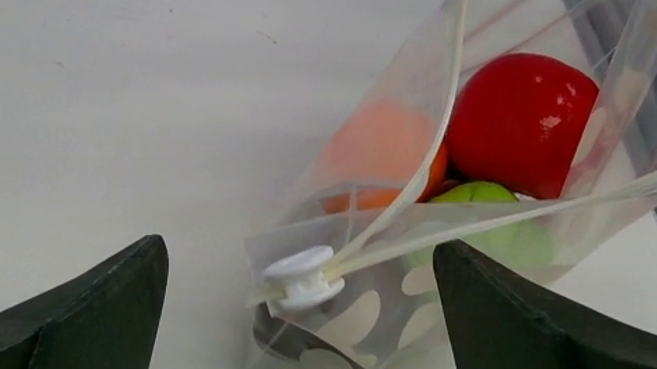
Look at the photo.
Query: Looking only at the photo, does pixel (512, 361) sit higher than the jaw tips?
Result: No.
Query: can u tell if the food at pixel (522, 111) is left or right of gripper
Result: Right.
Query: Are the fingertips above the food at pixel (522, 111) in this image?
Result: No.
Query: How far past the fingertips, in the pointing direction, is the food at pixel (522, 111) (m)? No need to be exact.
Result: 0.11 m.
